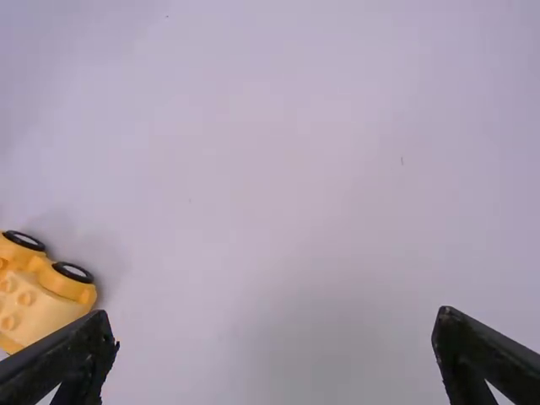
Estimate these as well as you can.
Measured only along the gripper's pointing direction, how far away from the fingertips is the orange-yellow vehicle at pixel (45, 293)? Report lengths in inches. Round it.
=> Still 4 in.
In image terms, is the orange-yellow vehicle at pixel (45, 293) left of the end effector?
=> yep
